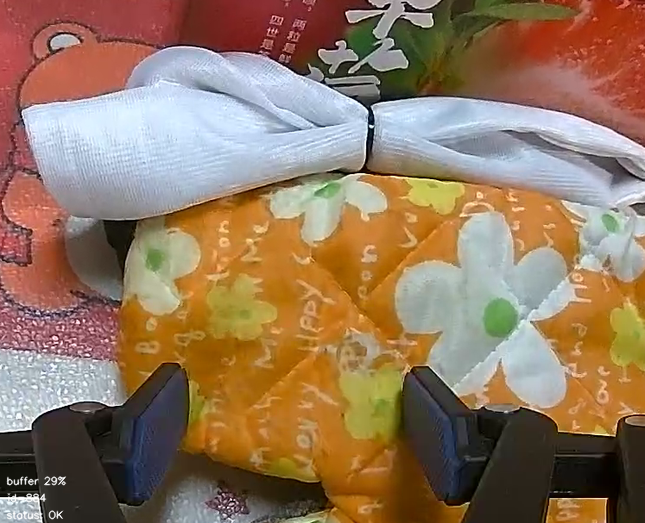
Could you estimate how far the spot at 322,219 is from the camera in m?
Its depth is about 0.159 m.
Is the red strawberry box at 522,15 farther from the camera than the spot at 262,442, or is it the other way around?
The farther one is the red strawberry box at 522,15.
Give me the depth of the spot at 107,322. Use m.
Approximately 0.179 m.
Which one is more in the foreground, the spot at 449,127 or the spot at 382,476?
The spot at 382,476 is nearer the lens.
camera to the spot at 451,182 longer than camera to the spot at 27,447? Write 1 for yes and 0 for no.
1
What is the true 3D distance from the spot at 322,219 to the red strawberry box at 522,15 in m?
That's roughly 0.087 m.
